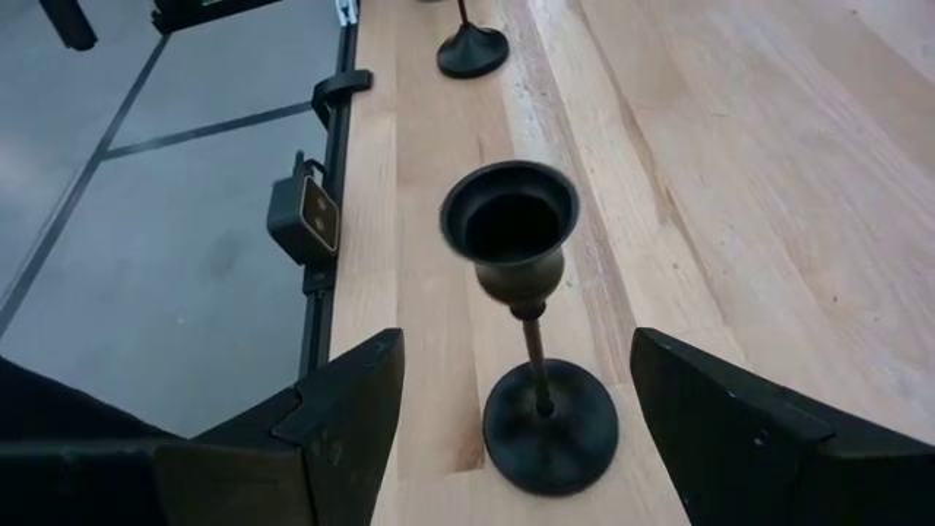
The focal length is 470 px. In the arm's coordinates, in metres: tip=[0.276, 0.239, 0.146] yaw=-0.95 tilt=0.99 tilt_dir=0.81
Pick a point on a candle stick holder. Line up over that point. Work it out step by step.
Candle stick holder: at (512, 203)
Going straight down, the gripper lands at: (576, 470)
Gap right in the picture ~ 0.003 m
Gap up in the picture ~ 0.037 m
Picture right, in the arm's axes = (cos(yaw), sin(yaw)) = (cos(-0.95), sin(-0.95)) = (0.582, -0.813)
Picture up, in the arm's axes = (-sin(yaw), cos(yaw)) = (0.813, 0.582)
Move = gap right * picture right + gap up * picture up = 0.003 * (0.582, -0.813) + 0.037 * (0.813, 0.582) = (0.032, 0.019) m
Target = tip + move = (0.276, 0.239) + (0.032, 0.019) = (0.308, 0.258) m
Distance to move = sqrt(0.032**2 + 0.019**2) = 0.037 m
Already lined up (within 0.02 m)? 0.037 >= 0.02, so no
